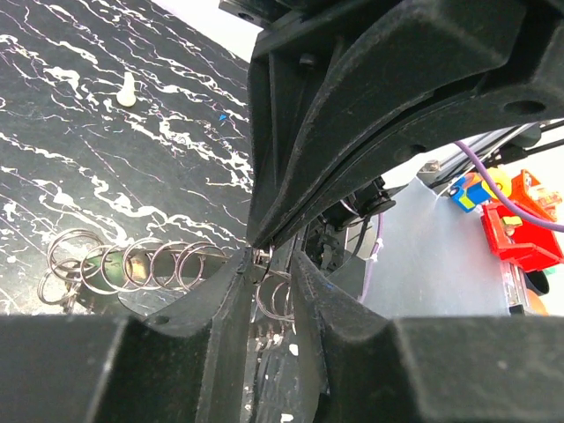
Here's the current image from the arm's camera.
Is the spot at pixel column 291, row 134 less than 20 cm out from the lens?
Yep.
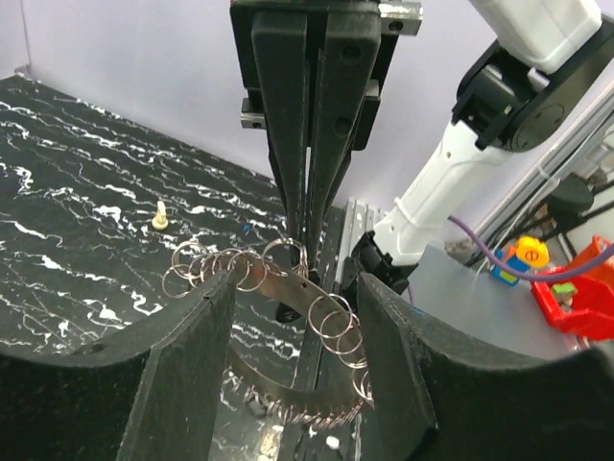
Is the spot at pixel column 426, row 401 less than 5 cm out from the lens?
Nope.
